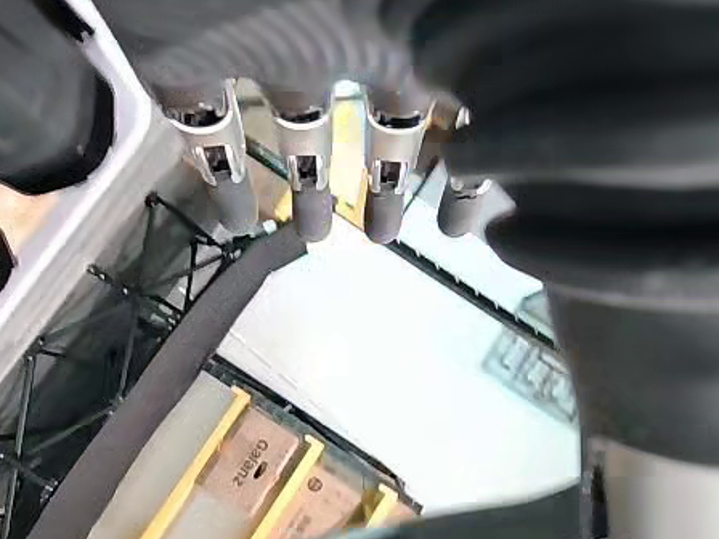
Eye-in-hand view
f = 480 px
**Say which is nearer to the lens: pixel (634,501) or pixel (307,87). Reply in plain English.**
Pixel (634,501) sits closer.

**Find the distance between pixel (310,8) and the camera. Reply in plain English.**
It's roughly 7.0 cm from the lens.

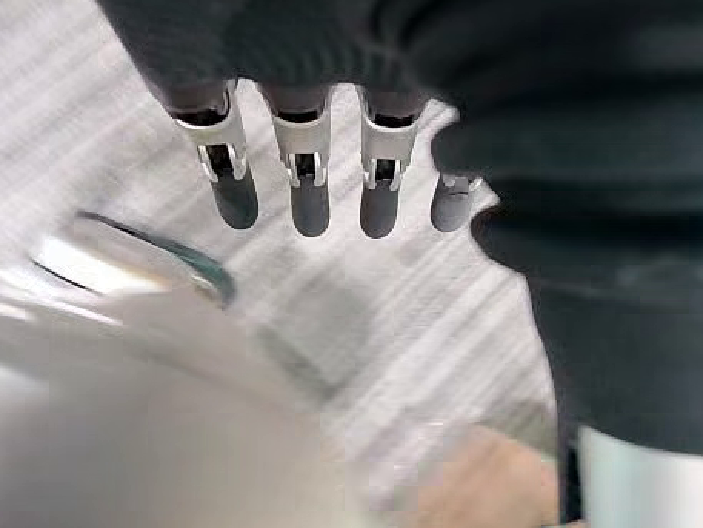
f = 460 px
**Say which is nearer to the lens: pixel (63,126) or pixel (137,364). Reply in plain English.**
Pixel (137,364) sits closer.

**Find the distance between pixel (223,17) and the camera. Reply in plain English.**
It's roughly 8.1 cm from the lens.

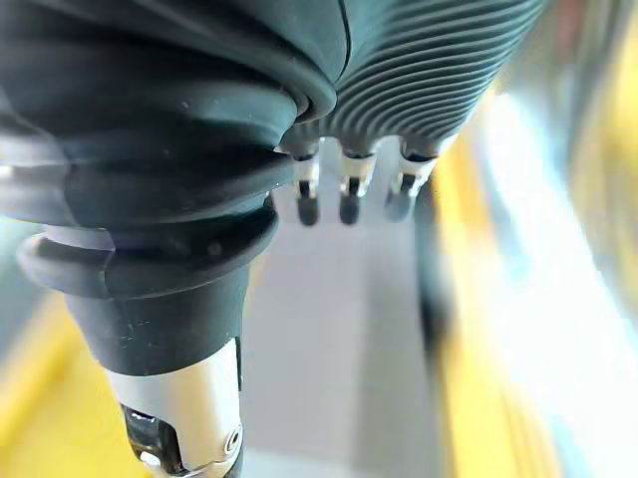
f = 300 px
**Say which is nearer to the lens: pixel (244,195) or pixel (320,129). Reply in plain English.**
Pixel (244,195) sits closer.

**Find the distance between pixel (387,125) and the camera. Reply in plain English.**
It's roughly 9.5 cm from the lens.

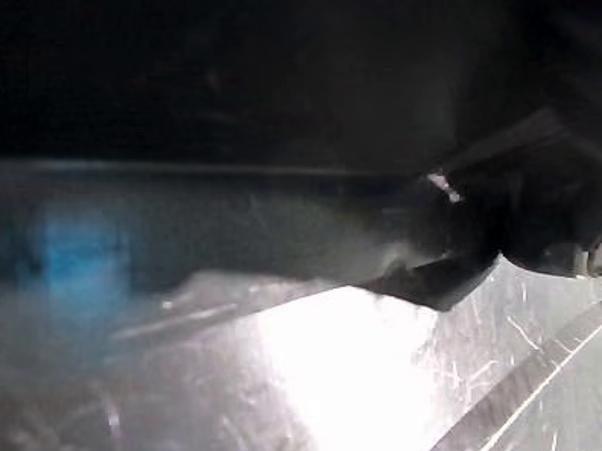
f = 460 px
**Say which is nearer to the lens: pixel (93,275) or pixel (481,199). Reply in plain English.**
Pixel (93,275) sits closer.

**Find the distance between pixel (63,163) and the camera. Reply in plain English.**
It's roughly 6.8 cm from the lens.

